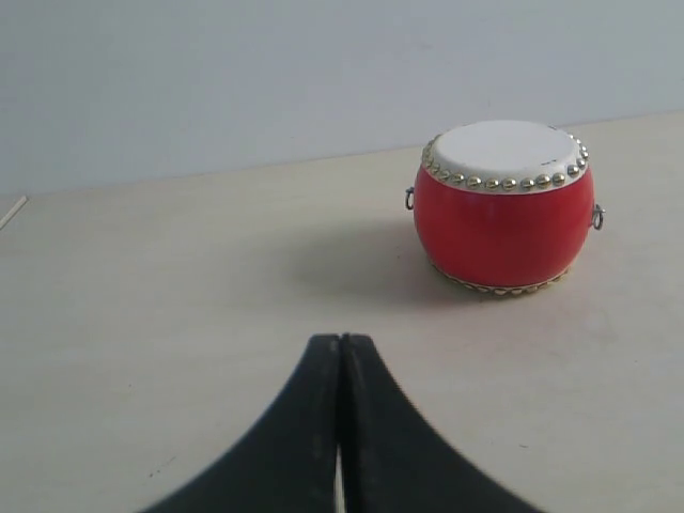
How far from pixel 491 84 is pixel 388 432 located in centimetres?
63.7

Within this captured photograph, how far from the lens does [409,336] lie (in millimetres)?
390

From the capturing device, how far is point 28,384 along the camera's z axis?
0.392 m

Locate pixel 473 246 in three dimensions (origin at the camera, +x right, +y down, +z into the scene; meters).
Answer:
(0.099, 0.010, 0.389)

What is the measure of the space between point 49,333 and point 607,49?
0.667 m

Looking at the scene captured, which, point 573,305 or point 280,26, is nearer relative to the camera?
point 573,305

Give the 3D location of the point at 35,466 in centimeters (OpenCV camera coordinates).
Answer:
(-18.9, 14.5, 33.0)

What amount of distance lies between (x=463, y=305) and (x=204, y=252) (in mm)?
257

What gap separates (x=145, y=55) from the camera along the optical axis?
60.2 cm

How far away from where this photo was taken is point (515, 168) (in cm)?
36.9

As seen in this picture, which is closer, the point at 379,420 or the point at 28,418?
the point at 379,420

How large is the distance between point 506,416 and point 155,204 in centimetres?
46.0

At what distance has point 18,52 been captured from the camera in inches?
23.31

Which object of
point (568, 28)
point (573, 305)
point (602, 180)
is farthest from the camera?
point (568, 28)

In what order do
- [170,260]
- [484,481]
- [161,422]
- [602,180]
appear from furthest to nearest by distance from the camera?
[602,180] > [170,260] > [161,422] > [484,481]

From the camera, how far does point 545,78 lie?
0.653 meters

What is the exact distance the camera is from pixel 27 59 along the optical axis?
597mm

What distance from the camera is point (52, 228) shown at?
60.0 centimetres

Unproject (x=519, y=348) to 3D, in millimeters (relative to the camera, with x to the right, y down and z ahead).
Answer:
(125, 81, 368)

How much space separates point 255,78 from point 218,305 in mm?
303

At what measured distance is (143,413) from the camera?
0.356 m

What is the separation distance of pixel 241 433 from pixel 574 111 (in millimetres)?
575

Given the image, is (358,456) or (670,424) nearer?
(358,456)
